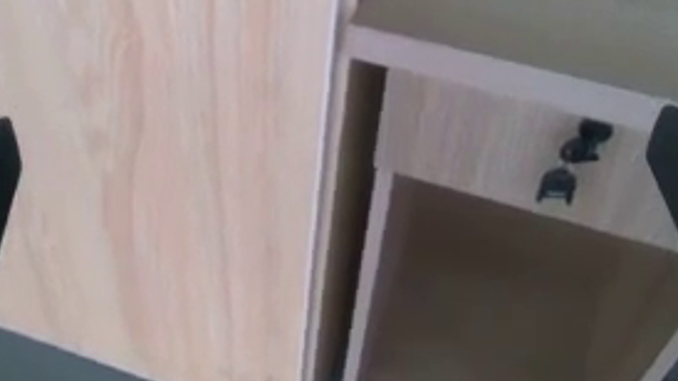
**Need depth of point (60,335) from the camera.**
98.7 centimeters.

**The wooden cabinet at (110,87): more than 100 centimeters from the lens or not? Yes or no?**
No.

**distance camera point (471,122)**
58.2 centimeters.

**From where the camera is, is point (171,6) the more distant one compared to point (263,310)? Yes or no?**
No.

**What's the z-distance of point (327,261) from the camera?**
75.5 centimeters.

